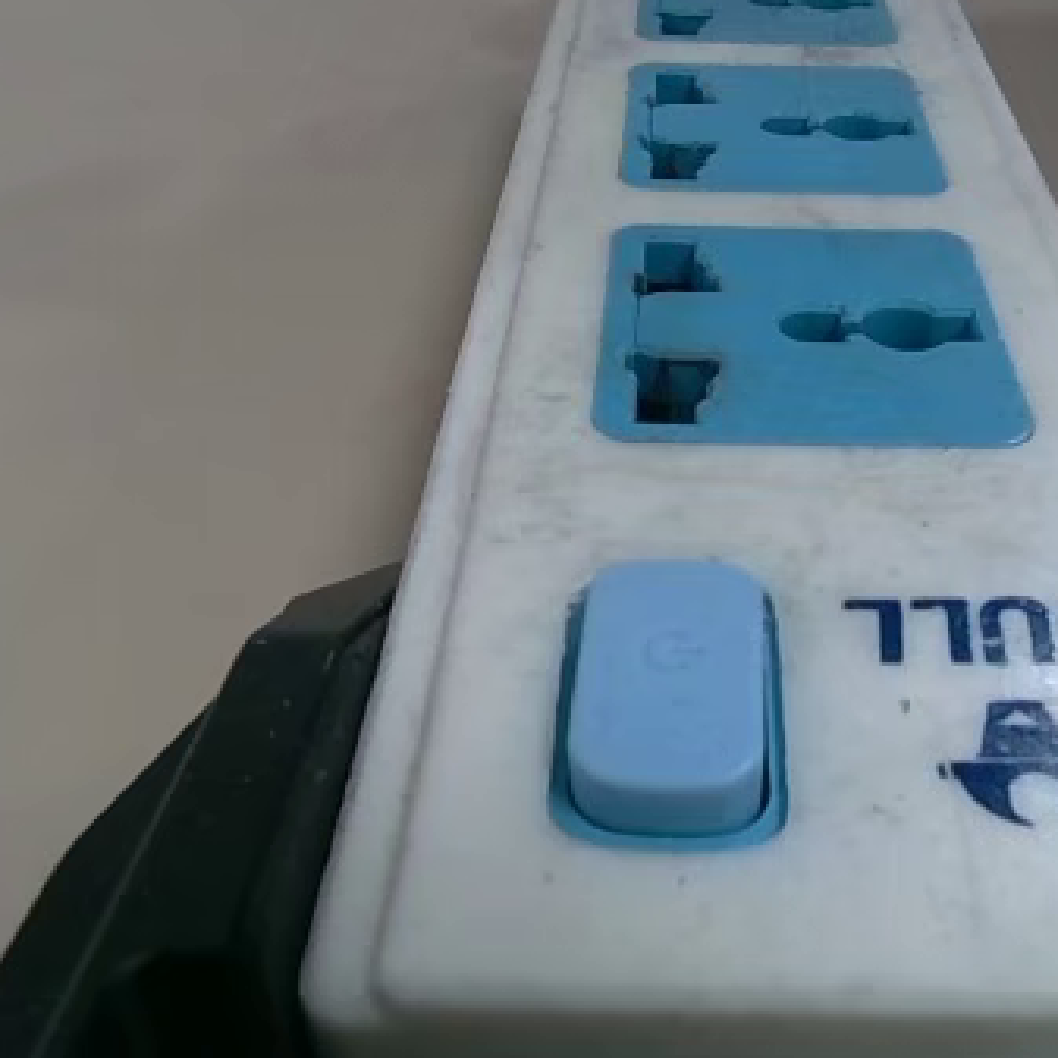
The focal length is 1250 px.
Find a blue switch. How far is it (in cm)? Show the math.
Pixel: (667, 761)
Edge pixels: (563, 704), (773, 704)
Span in the image = 773 - 563 = 210 px
Physical span ≈ 1.1 cm
Distance = focal length · physical span / span in the image = 1250 · 1.1 / 210 = 6.5 cm
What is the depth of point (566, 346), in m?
0.099
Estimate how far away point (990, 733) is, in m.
0.068
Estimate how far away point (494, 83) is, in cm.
22.3
